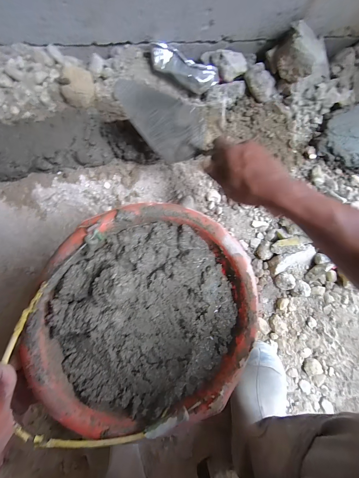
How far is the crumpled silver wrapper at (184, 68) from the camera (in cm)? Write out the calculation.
Opposite edges: (149, 50), (218, 83)
True span ≈ 15.2 cm
Span in pixels = √((218 - 149)² + (83 - 50)²) = 76 px
Focal length ≈ 230 px
Distance from the camera = focal length × true span / span in pixels = 230 × 15.2 / 76 = 46.0 cm
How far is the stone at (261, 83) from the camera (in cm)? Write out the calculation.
Opposite edges: (248, 67), (271, 99)
True span ≈ 8.4 cm
Span in pixels = √((271 - 248)² + (99 - 67)²) = 39 px
Distance from the camera = focal length × true span / span in pixels = 230 × 8.4 / 39 = 49.5 cm
